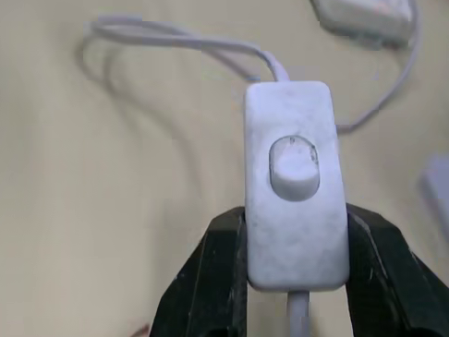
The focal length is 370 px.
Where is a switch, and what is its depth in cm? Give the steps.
Pixel: (294, 198)
Edges: (294, 136), (294, 200)
Apparent size = 200 − 136 = 64 px
True size ≈ 1.6 cm
Distance = focal length × true size ÷ apparent size = 370 × 1.6 ÷ 64 = 9.2 cm
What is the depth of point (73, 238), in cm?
12.8
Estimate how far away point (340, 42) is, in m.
0.278
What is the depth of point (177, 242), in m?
0.141
